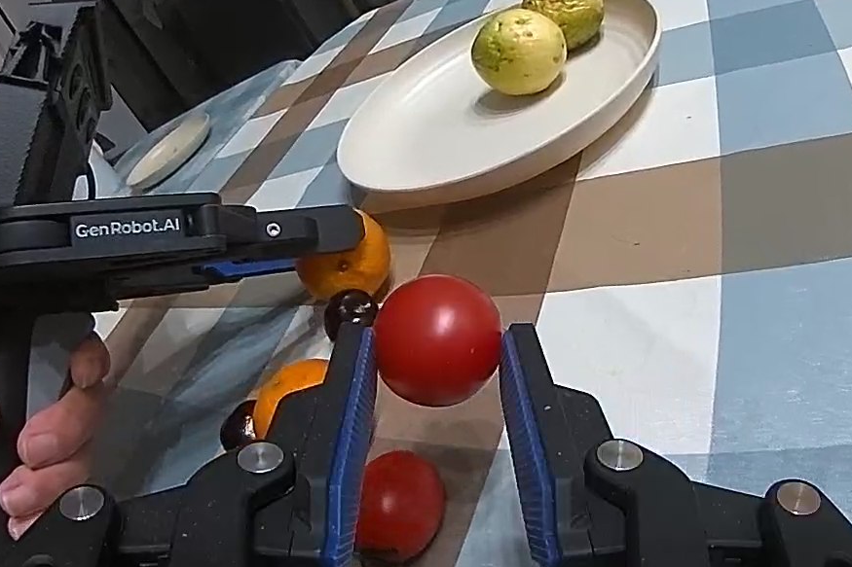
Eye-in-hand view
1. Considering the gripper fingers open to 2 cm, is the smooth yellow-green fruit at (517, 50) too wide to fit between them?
Yes
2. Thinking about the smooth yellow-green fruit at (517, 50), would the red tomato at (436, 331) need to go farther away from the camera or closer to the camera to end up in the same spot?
Farther
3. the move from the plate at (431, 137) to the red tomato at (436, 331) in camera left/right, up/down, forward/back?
Right: 0.2 cm, down: 6.4 cm, back: 23.7 cm
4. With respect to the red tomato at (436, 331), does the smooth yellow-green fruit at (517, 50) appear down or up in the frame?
Up
